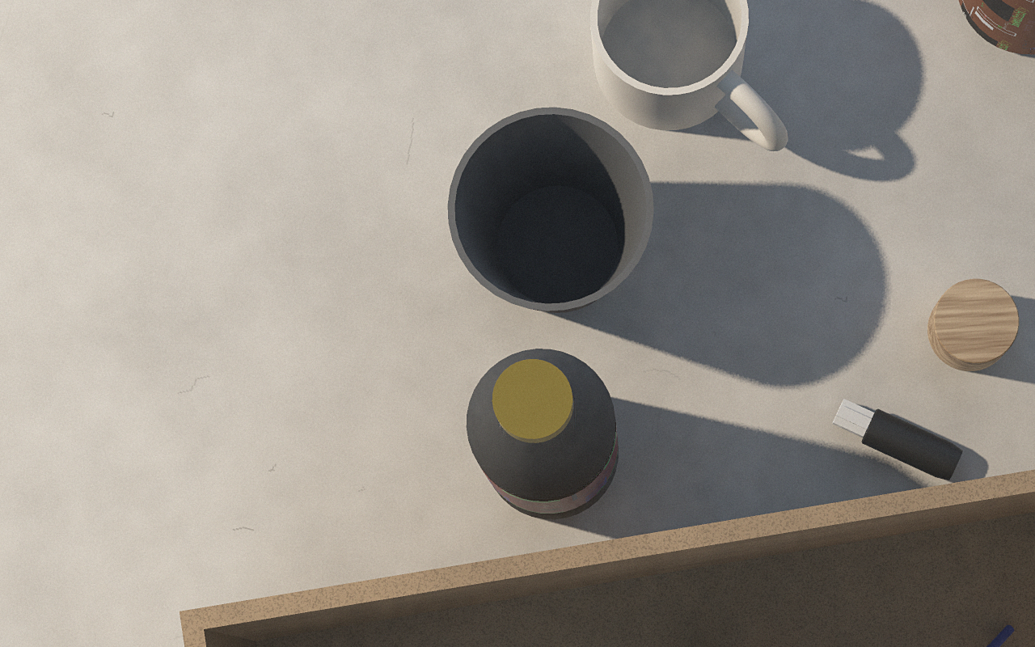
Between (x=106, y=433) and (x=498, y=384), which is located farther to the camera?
(x=106, y=433)

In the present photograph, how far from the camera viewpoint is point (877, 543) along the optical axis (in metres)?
1.405

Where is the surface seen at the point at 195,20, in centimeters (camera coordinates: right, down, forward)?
(-14.6, -13.8, 145.0)

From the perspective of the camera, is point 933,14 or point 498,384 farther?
point 933,14

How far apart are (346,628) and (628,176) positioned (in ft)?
0.785

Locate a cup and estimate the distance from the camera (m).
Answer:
(551, 209), 1.429 m

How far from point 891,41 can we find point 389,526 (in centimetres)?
31.3

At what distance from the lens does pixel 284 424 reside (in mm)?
1426

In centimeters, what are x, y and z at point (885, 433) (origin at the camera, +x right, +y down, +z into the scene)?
(16.1, 4.8, 139.9)

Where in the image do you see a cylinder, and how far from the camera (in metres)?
[973, 324], 1.385 metres

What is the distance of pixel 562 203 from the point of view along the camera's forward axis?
1.429 metres

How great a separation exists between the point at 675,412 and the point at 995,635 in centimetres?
17.1

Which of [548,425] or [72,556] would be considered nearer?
[548,425]

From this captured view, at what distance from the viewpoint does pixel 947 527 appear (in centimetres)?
140.5

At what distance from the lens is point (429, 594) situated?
1.266 metres

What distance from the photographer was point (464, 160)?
1330 mm

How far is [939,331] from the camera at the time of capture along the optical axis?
138.6 cm

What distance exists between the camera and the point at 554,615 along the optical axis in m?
1.407

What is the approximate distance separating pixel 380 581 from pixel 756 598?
226 millimetres
